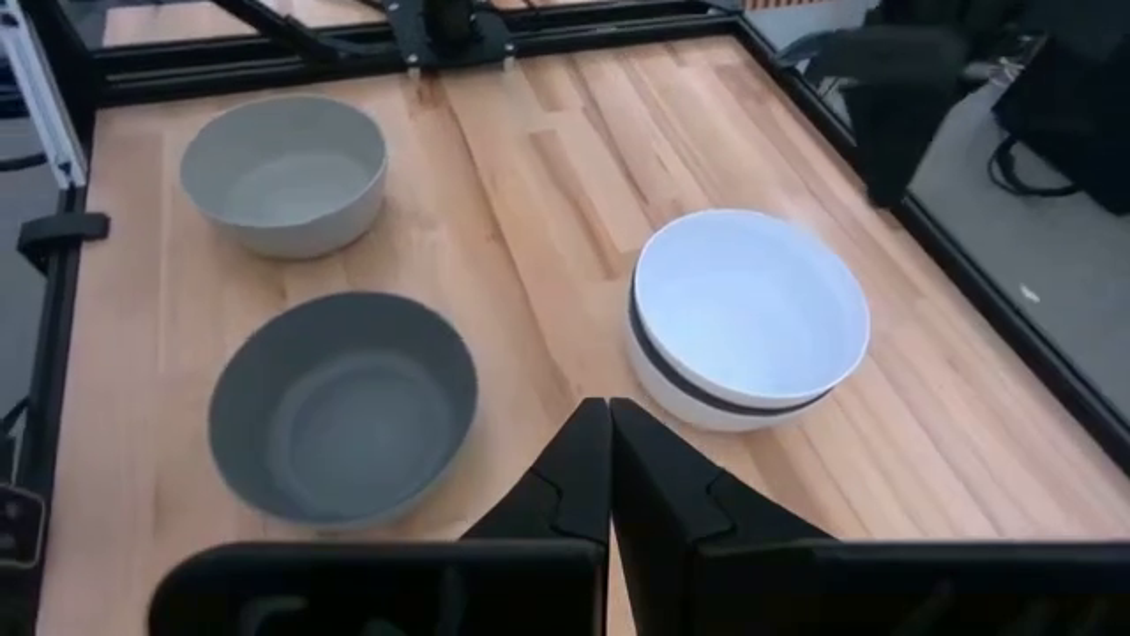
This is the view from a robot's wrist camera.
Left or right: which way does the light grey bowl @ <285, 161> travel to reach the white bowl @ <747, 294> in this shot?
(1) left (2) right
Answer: (2)
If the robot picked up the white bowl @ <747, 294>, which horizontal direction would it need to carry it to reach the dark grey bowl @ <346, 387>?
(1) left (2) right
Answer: (1)
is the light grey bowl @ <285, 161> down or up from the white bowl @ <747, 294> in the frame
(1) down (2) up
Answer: (2)
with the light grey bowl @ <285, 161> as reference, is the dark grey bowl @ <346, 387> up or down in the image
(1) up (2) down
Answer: (2)
